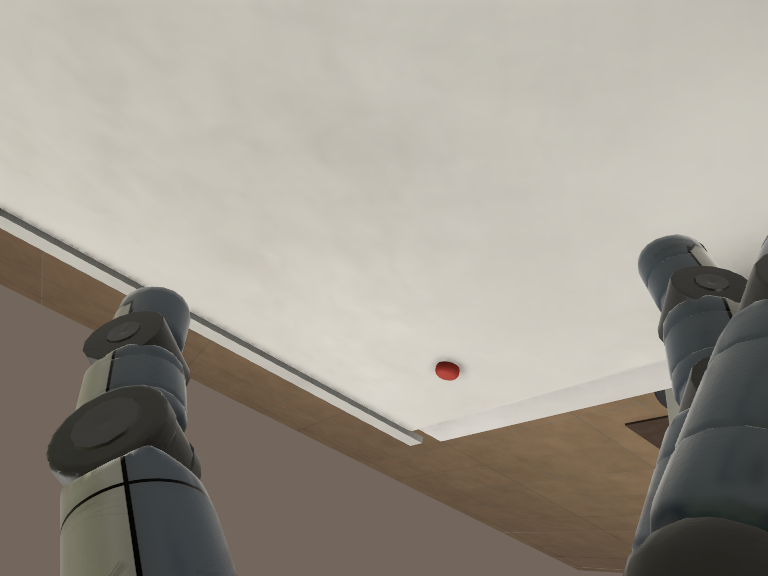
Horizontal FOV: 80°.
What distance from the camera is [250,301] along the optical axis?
1.139 feet

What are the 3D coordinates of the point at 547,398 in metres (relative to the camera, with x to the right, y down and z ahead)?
(0.136, 0.092, 0.382)

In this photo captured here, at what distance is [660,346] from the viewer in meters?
0.27

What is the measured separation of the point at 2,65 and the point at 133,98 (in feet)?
0.24

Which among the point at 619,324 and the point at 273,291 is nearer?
the point at 619,324

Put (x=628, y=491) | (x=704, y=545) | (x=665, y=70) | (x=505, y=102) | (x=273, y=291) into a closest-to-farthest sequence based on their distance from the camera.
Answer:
(x=704, y=545) < (x=665, y=70) < (x=505, y=102) < (x=273, y=291) < (x=628, y=491)

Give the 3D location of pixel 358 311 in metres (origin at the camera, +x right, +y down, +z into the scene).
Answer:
(-0.018, 0.016, 0.319)

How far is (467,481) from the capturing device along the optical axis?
3.21 metres

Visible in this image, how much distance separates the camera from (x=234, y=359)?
2639 mm

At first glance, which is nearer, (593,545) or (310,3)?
(310,3)

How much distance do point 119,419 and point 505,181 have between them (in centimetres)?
17.6

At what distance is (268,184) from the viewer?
0.25m

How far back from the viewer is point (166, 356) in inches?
4.42

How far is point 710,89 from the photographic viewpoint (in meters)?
0.16

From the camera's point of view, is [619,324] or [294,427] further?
[294,427]

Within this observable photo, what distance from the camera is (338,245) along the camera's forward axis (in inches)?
10.68

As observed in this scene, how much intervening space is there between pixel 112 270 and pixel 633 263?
0.36 metres

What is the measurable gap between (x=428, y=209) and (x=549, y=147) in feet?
0.21

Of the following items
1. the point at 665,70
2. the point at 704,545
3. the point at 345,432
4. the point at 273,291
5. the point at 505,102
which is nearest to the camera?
the point at 704,545

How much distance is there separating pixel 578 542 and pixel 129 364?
4.36 m

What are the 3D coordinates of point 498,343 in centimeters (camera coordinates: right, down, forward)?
(7.6, 3.7, 30.5)

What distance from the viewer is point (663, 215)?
0.20m

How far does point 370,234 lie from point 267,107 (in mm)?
84
